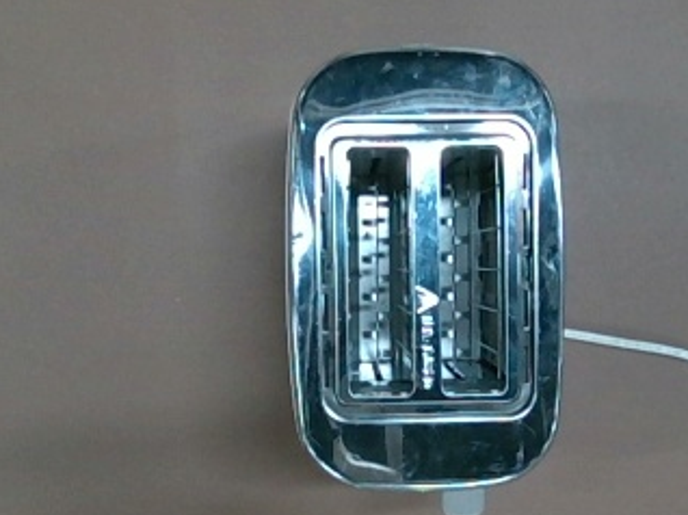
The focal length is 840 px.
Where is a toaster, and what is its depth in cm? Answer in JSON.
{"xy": [425, 267], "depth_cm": 46.6}
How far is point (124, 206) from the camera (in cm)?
64.2
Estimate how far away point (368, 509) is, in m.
0.655
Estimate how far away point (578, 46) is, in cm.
64.4
